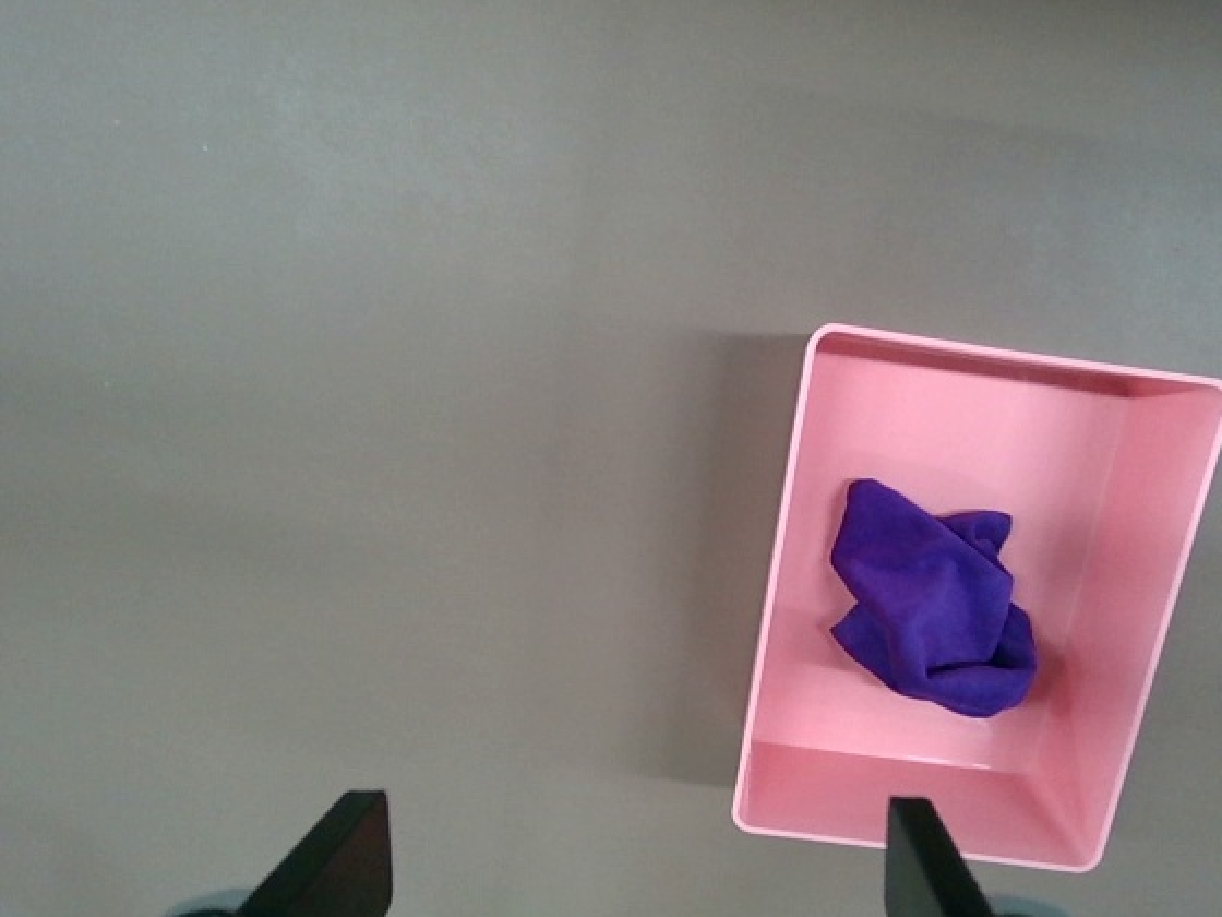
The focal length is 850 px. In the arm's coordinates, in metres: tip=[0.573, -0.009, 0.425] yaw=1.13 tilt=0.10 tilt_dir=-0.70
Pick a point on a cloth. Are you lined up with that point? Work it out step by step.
Cloth: pixel (935, 601)
Going straight down, the gripper lands at: (697, 460)
Error right in the image ≈ 0.157 m
Error up in the image ≈ -0.089 m
Image right, in the arm's axes = (cos(yaw), sin(yaw)) = (cos(1.13), sin(1.13)) = (0.427, 0.904)
Image up, in the arm's axes = (-sin(yaw), cos(yaw)) = (-0.904, 0.427)
Move = error right × image right + error up × image up = 0.157 × (0.427, 0.904) + (-0.089) × (-0.904, 0.427) = (0.147, 0.104) m
Goal = tip + move = (0.573, -0.009) + (0.147, 0.104) = (0.720, 0.095) m
Distance to move = √(0.147² + 0.104²) = 0.180 m
Lined up (within 0.02 m)? 0.180 ≥ 0.02, so no
